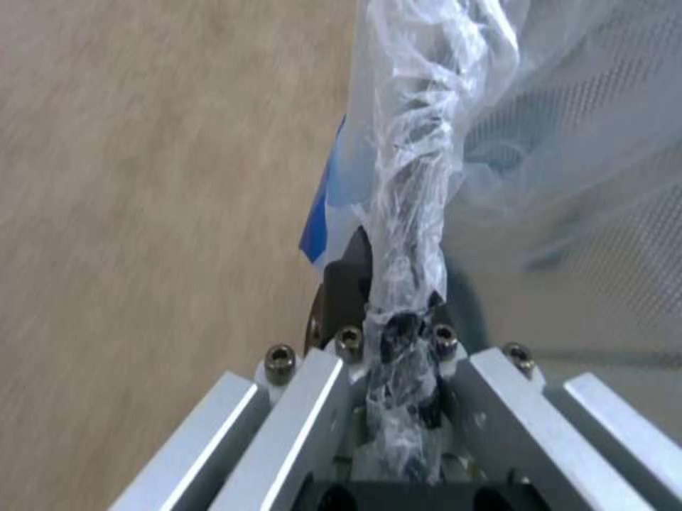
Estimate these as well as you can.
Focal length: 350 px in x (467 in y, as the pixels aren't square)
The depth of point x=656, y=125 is 0.17 meters.
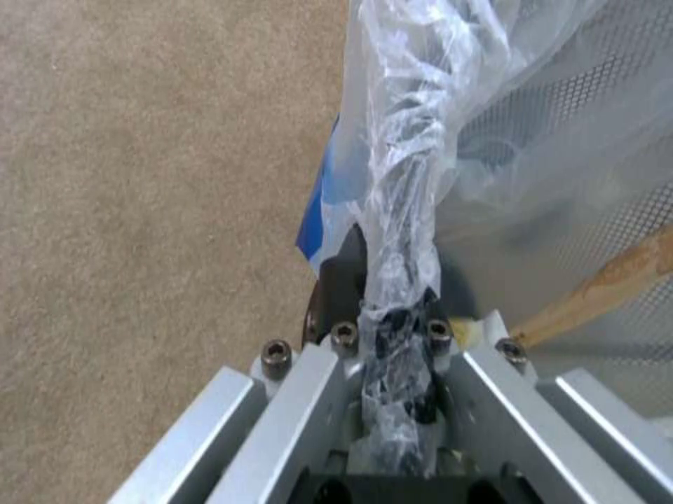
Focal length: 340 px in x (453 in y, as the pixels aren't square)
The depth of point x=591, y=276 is 0.20 meters.
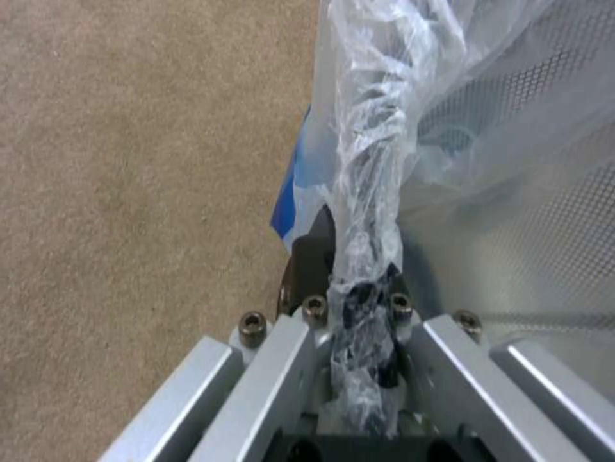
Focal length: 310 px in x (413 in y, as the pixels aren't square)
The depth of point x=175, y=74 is 0.45 meters.
